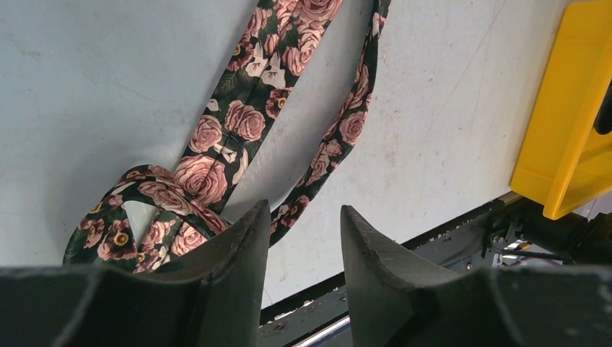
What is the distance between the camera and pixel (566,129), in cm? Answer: 33.8 cm
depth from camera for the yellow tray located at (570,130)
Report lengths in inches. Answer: 13.2 in
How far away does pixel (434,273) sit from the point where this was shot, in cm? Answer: 6.8 cm
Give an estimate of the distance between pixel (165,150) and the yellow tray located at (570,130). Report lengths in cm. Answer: 40.1 cm
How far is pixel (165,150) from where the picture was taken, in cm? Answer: 17.1 cm
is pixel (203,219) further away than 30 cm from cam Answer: nope
